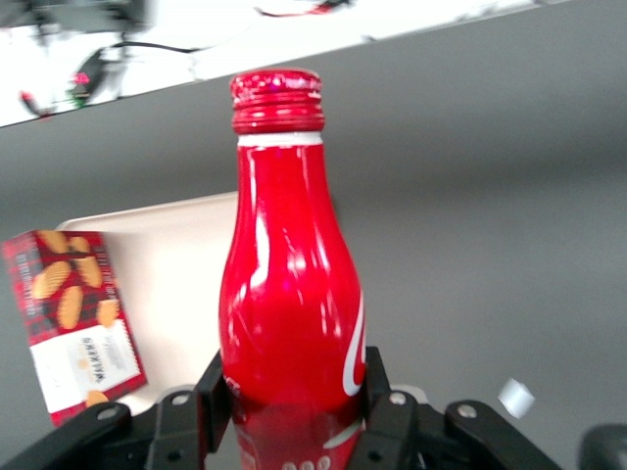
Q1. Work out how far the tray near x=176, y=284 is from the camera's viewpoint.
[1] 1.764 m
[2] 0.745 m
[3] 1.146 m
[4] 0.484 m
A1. 4

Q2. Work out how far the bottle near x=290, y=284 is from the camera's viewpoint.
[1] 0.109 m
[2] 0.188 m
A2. 1

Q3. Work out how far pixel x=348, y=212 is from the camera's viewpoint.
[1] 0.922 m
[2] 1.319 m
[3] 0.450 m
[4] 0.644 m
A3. 3

